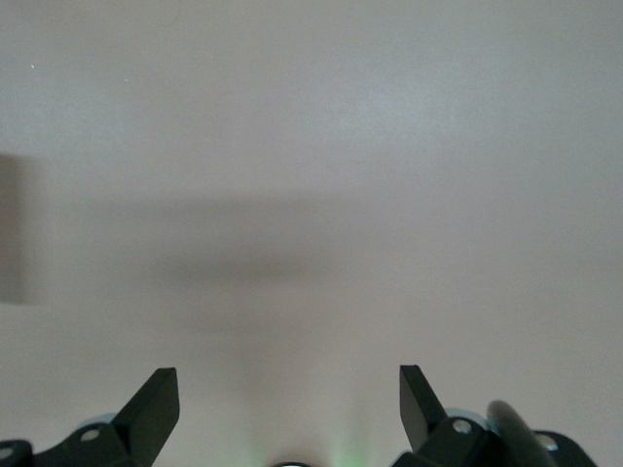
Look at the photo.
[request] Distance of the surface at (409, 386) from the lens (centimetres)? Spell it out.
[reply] Thirteen centimetres
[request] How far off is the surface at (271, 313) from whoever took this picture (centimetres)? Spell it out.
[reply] Sixty-two centimetres
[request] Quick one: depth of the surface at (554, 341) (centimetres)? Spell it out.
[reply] Sixty-one centimetres
